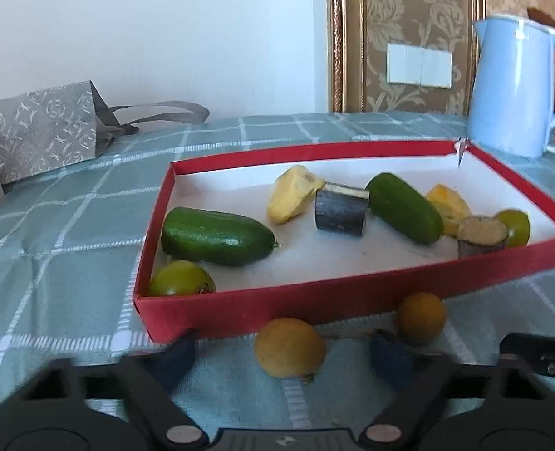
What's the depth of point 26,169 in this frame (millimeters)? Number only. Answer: 392
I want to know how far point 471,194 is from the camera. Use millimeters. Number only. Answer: 295
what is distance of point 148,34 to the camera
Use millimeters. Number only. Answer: 617
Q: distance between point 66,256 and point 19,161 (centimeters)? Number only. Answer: 28.5
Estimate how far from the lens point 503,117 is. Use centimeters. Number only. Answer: 43.3
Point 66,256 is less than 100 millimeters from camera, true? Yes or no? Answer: no
